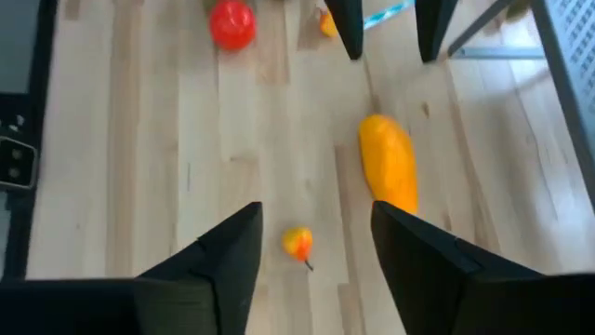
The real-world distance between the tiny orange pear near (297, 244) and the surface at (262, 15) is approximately 29 cm.
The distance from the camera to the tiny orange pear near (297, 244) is 30 cm.
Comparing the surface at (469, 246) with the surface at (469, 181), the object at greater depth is the surface at (469, 181).
